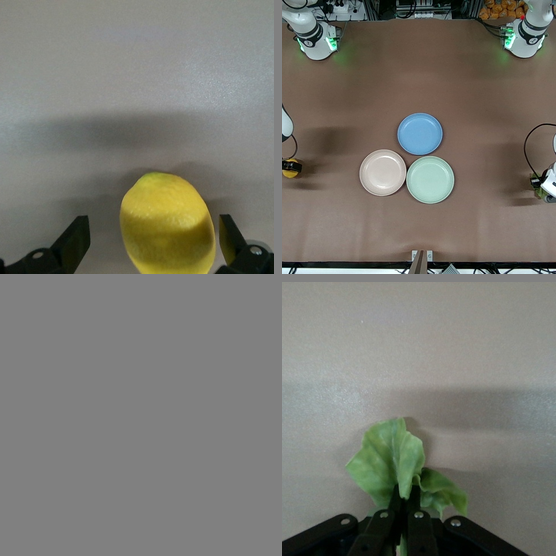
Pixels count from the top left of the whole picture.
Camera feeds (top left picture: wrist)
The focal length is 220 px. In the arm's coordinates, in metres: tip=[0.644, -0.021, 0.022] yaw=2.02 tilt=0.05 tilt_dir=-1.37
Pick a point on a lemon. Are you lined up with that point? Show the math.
Lemon: pixel (168, 225)
Spot straight below the gripper: (154, 218)
Offset right in the picture ≈ 0.011 m
Offset up in the picture ≈ 0.007 m, ignoring height (the point only appears below the landing spot because of the viewpoint)
Picture right, in the arm's axes = (cos(yaw), sin(yaw)) = (cos(2.02), sin(2.02)) = (-0.434, 0.901)
Picture up, in the arm's axes = (-sin(yaw), cos(yaw)) = (-0.901, -0.434)
Move = offset right × picture right + offset up × picture up = 0.011 × (-0.434, 0.901) + 0.007 × (-0.901, -0.434) = (-0.011, 0.007) m
Target = tip + move = (0.644, -0.021) + (-0.011, 0.007) = (0.633, -0.014) m
Length of the move = √((-0.011)² + 0.007²) = 0.013 m
Lined up (within 0.02 m)? 0.013 < 0.02, so yes
